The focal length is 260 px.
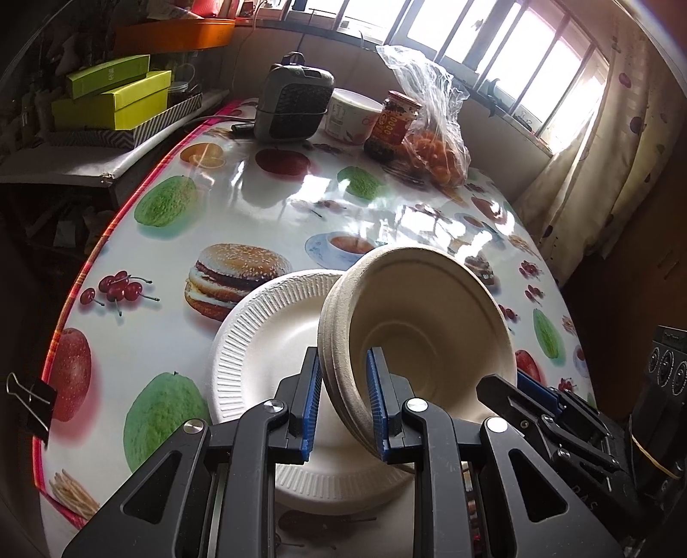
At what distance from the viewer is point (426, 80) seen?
393 millimetres

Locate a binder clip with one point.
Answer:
[30,401]

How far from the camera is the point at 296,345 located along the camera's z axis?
0.619 feet

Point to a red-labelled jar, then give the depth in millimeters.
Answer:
(389,127), 394 millimeters

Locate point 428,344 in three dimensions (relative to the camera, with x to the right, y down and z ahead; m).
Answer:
(0.062, 0.040, 0.180)

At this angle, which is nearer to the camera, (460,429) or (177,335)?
(460,429)

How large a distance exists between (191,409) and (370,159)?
46.4 cm

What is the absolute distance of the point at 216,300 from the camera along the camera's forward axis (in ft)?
0.659

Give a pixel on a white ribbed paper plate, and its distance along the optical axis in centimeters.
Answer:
(258, 352), 17.4 centimeters

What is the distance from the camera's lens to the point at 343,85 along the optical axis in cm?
54.6

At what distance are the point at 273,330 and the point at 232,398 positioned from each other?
5.9 centimetres

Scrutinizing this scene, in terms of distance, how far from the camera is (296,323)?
195 millimetres

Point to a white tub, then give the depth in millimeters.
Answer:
[350, 114], 404 millimeters

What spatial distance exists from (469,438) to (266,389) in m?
0.136

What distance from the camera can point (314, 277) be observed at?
8.15 inches

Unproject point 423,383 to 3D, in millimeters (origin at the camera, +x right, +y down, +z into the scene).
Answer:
(57, 67, 171)

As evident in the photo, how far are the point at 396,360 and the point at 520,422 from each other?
9.2cm

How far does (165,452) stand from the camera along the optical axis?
2.03 inches

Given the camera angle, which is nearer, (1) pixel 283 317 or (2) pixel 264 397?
(2) pixel 264 397

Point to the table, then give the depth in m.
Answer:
(241, 206), 0.268 m

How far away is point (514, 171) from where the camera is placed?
68.3cm

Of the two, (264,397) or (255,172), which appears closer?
(264,397)

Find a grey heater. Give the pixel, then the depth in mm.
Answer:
(294, 101), 310 mm
